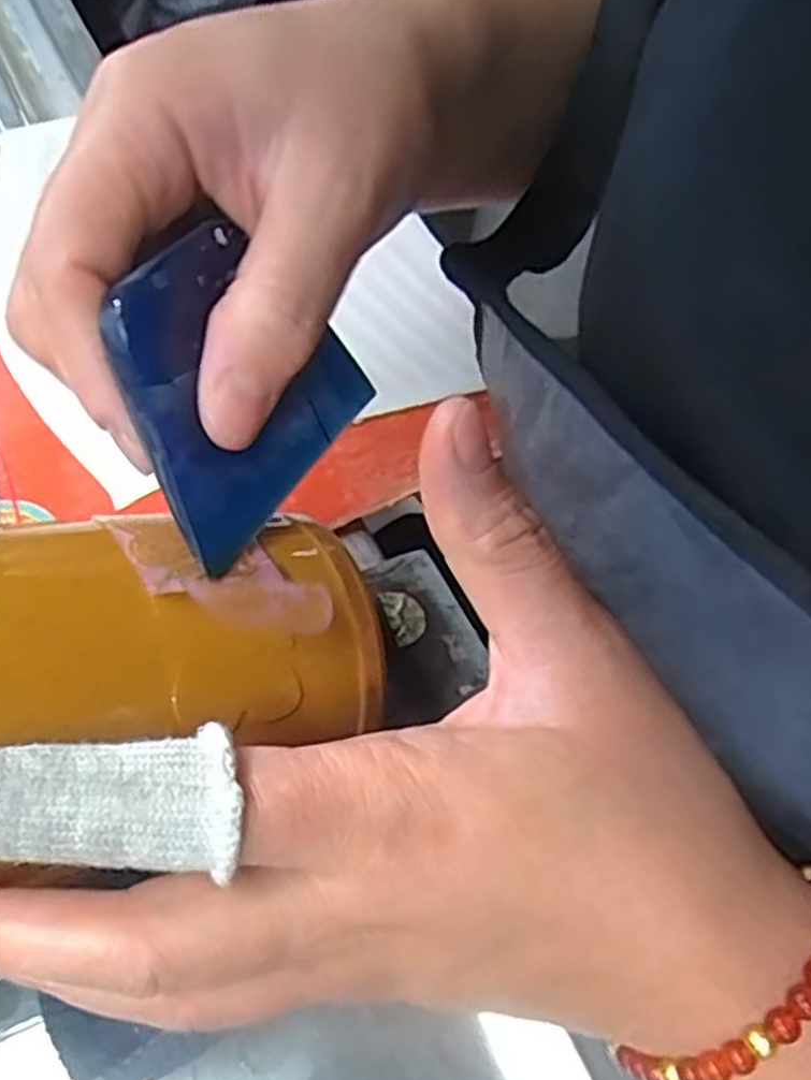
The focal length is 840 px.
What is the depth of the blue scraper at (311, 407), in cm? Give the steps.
Edge pixels: (117, 282), (299, 484)
True span ≈ 6.2 cm
Apparent span = √((299 - 117)² + (484 - 282)²) = 272 px
Depth = focal length · true span / apparent span = 840 · 6.2 / 272 = 19.1 cm
